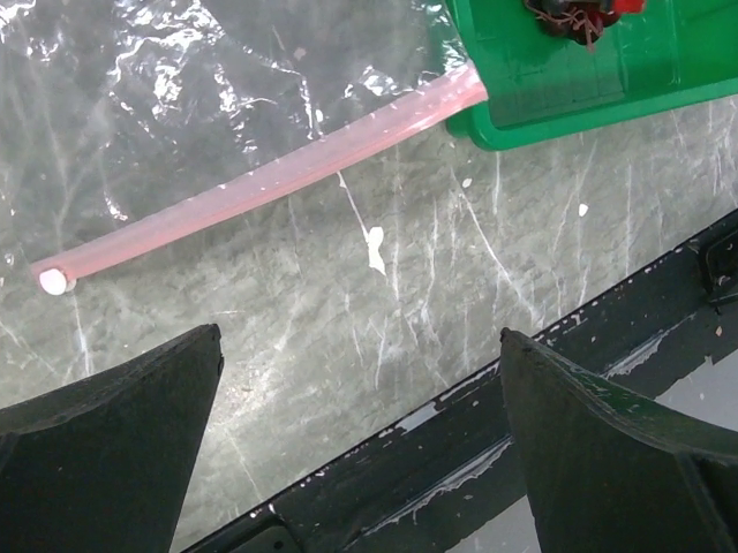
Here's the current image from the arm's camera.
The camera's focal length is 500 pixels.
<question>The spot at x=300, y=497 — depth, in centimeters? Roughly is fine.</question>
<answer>In camera coordinates, the spot at x=300, y=497 has a depth of 35 centimeters.</answer>
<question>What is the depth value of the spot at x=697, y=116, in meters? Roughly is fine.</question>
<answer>The camera is separated from the spot at x=697, y=116 by 0.42 meters.</answer>
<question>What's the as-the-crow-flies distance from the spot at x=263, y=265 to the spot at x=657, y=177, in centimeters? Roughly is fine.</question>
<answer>The spot at x=263, y=265 and the spot at x=657, y=177 sit about 34 centimeters from each other.</answer>
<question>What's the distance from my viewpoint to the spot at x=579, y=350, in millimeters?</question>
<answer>From where the picture was taken, the spot at x=579, y=350 is about 408 millimeters away.</answer>
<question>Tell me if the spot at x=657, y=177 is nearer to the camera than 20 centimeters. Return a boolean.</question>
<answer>false</answer>
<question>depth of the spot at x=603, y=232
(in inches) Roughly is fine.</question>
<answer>The spot at x=603, y=232 sits 16 inches from the camera.</answer>
